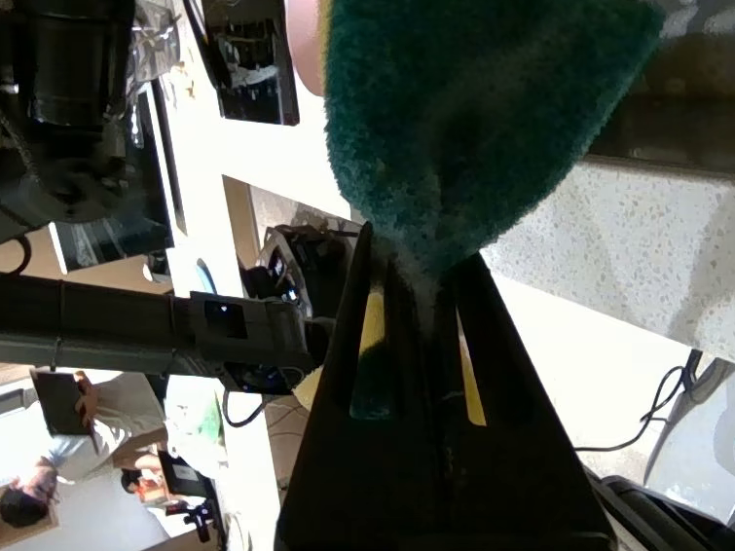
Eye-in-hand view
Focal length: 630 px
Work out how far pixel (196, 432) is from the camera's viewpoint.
164.3 centimeters

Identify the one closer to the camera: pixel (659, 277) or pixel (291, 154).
Pixel (659, 277)

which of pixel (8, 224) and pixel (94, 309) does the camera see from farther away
Pixel (94, 309)

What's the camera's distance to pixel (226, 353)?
57.7 centimeters

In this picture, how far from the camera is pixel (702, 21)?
51.4 centimeters

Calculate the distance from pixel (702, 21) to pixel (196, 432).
147.8 centimeters

